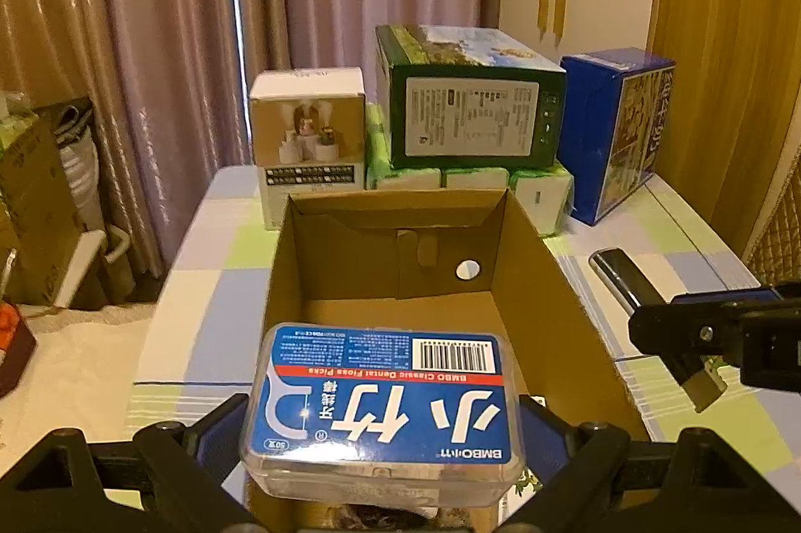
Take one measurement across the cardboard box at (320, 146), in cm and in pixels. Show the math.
True span ≈ 13.3 cm
Edges: (252, 150), (363, 144)
Span in the image = sqrt((363 - 252)^2 + (150 - 144)^2) = 111 px
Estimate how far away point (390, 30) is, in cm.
61.8
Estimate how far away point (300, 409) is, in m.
0.13
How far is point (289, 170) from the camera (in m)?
0.56
